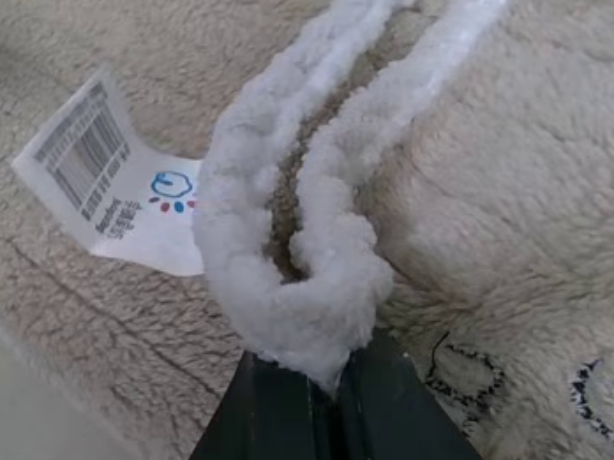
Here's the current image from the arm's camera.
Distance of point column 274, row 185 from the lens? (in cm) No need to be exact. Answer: about 10cm
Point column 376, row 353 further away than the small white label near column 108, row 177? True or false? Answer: false
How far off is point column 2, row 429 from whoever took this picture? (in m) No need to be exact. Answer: about 0.11m
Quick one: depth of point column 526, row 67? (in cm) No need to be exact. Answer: about 10cm
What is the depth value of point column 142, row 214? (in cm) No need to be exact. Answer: about 11cm
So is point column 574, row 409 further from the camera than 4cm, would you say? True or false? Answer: true
